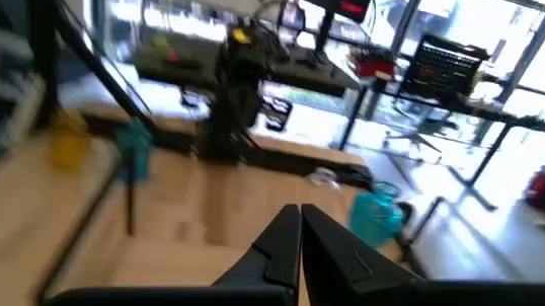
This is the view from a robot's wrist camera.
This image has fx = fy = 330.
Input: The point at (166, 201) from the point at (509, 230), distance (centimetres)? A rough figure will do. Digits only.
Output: 289
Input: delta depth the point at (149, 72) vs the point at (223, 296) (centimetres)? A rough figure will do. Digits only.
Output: 97
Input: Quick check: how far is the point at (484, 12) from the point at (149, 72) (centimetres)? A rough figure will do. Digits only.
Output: 384
